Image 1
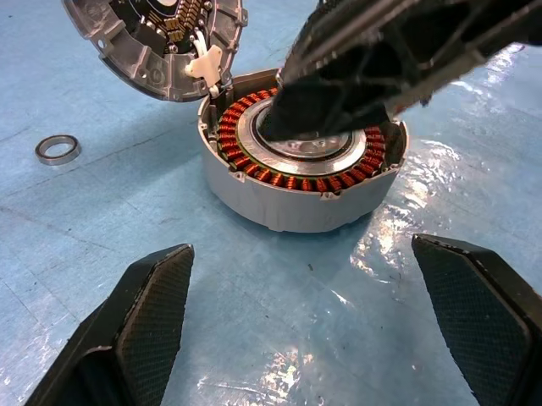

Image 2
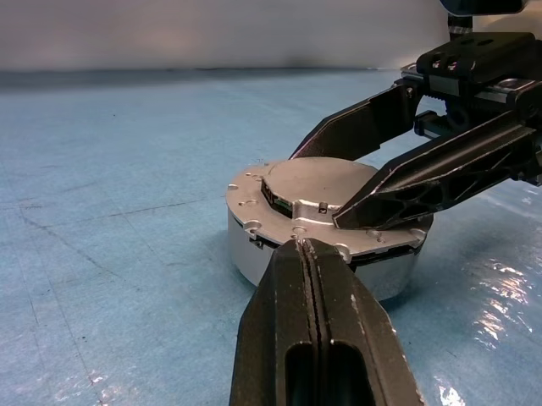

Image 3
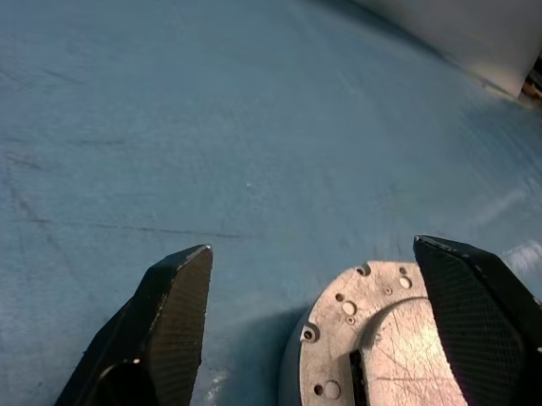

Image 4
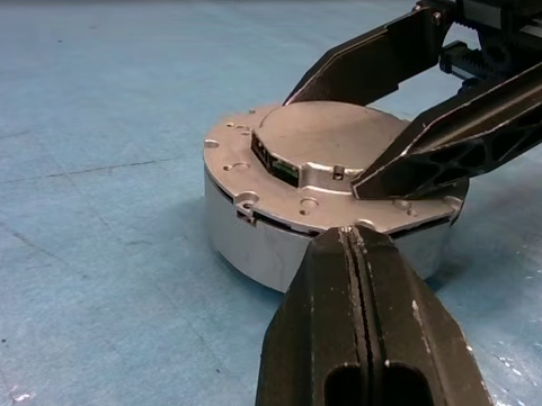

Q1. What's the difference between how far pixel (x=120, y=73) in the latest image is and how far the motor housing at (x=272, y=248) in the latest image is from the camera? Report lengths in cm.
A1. 17.3

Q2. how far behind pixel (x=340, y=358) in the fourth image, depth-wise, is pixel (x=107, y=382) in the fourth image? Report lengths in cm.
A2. 5.9

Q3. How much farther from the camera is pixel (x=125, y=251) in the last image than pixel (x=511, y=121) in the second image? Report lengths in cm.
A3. 3.5

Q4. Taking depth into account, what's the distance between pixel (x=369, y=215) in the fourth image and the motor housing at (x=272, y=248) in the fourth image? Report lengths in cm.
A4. 2.9

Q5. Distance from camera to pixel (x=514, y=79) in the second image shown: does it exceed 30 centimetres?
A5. No

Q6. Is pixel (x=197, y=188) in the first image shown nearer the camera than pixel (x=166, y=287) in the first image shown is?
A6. No

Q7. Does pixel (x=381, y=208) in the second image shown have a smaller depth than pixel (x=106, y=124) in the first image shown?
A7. Yes

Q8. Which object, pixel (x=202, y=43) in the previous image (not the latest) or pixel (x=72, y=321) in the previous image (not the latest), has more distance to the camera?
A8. pixel (x=202, y=43) in the previous image (not the latest)

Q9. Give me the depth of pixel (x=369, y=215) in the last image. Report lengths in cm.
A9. 12.5

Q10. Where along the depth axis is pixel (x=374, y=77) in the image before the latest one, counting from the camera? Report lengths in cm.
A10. 40.5

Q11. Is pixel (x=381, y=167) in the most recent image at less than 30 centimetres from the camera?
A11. Yes

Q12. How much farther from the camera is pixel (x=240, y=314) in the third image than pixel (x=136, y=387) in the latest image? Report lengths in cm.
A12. 3.6

